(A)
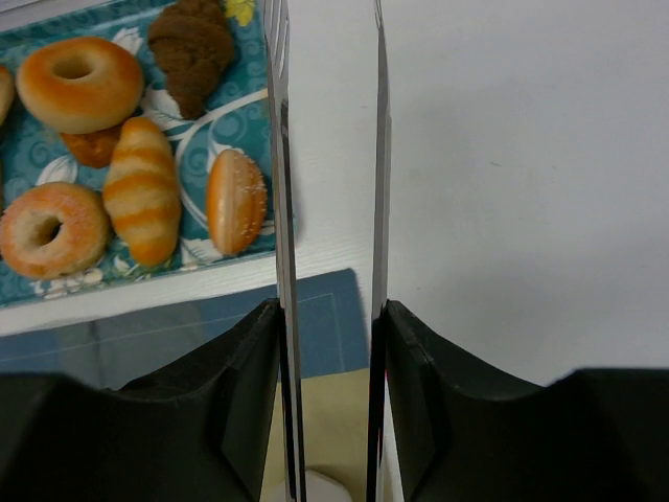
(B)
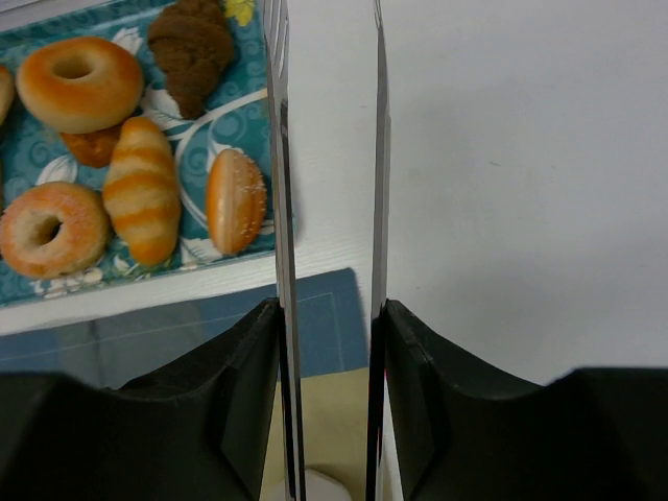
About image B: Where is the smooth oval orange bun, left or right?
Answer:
left
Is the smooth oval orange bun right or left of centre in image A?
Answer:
left
